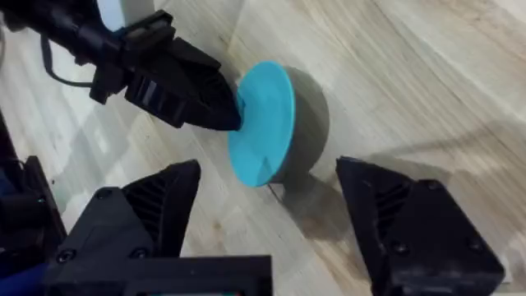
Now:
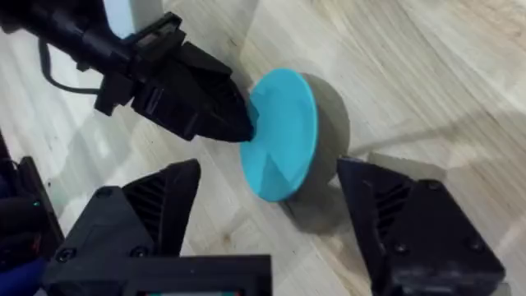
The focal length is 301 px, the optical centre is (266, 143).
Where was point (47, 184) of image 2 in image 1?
[51, 182]
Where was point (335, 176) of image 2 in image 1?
[316, 162]
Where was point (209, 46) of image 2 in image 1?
[199, 43]
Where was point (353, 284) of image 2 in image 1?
[335, 265]
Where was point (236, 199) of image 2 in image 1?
[225, 188]
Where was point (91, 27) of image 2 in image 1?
[86, 23]
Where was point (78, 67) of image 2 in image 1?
[76, 62]
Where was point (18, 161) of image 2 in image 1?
[24, 161]
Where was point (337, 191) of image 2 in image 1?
[318, 177]
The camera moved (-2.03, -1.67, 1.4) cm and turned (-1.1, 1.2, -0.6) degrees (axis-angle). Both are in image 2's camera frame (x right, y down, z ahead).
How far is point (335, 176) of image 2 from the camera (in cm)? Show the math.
In image 1: (316, 162)
Lens distortion: small
Corrected for the turn = (316, 162) rotated by (1.1, -1.2, 0.6) degrees = (309, 157)
Parallax in x = 309 - 335 = -26 px
Pixels from centre = 309 - 266 = 43 px
Depth = (focal length · move right - pixels from centre · move ahead) / parallax = (301 · (-2.03) - 43 · 1.4) / (-26) = (-611.03 - 60.2) / (-26) = -671.23 / (-26) = 25.8 cm
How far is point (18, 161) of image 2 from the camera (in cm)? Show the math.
In image 1: (24, 161)
Lens distortion: small
Corrected for the turn = (24, 161) rotated by (1.1, -1.2, 0.6) degrees = (14, 153)
Parallax in y = 153 - 161 = -8 px, too small to triangulate
Estimated depth ≈ 57.6 cm
